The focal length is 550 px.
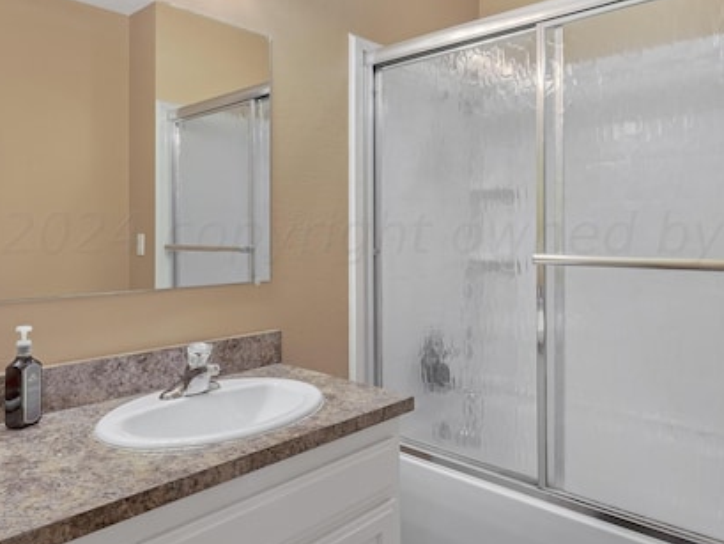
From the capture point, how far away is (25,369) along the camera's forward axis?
121 cm

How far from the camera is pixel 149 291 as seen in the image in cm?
151

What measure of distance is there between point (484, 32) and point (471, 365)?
1.17 m

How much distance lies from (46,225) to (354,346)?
1112 millimetres

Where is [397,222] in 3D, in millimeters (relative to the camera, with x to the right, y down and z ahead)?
(142, -195, 2116)

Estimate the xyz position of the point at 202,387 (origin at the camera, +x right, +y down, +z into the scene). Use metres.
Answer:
(-0.39, 0.29, 1.44)

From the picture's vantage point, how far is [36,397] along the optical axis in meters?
1.23

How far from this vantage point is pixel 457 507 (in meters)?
1.90

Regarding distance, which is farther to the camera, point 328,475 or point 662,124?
point 662,124

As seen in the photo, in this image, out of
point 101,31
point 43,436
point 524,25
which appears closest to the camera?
point 43,436

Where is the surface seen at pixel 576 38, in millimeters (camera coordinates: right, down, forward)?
(677, -737, 1639)

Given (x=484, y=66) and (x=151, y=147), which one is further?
(x=484, y=66)

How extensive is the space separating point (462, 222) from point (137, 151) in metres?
1.10

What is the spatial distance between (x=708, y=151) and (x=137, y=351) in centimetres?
165

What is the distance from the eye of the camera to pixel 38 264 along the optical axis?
1.32 meters

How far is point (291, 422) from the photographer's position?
1.19 meters

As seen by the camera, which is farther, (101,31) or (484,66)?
(484,66)

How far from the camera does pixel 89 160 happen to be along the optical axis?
4.54 ft

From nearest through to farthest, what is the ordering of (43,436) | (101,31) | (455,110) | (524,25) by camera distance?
(43,436) < (101,31) < (524,25) < (455,110)

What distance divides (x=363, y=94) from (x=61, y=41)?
1.04 m

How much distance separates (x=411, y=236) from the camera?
82.7 inches

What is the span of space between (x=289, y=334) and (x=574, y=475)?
3.35ft

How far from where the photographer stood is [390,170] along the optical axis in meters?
2.11
